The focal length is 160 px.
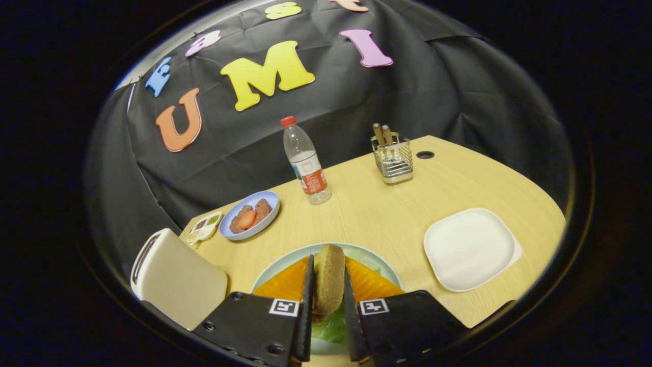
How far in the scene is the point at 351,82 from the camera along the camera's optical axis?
1.790 feet

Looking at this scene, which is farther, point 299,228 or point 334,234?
point 299,228

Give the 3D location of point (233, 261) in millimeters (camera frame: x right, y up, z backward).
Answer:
(-208, -183, -270)

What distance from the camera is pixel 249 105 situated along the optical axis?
53.2 centimetres

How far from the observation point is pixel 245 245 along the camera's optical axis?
0.31 metres

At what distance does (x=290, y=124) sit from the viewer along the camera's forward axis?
302mm

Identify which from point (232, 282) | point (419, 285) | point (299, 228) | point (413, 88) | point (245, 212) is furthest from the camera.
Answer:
point (413, 88)

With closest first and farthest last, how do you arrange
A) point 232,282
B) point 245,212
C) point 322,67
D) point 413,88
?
1. point 232,282
2. point 245,212
3. point 322,67
4. point 413,88

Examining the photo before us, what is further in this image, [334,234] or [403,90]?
[403,90]

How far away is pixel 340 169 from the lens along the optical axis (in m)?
0.57

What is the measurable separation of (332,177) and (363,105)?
39.1 cm

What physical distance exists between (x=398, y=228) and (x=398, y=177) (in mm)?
156

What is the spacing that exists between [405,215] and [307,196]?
23.0 cm

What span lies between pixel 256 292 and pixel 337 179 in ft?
1.46

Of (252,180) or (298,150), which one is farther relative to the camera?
(252,180)

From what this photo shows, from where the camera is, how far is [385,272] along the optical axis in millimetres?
165

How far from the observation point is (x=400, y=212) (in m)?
0.28

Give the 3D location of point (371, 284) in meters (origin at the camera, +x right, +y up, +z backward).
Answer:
(0.028, -0.075, -0.089)

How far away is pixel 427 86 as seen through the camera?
1.778ft

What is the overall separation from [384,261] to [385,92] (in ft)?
2.42

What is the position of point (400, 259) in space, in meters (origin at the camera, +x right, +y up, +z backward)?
(0.096, -0.114, -0.189)

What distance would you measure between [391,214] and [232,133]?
26.53 inches

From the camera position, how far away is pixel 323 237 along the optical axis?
0.928 ft
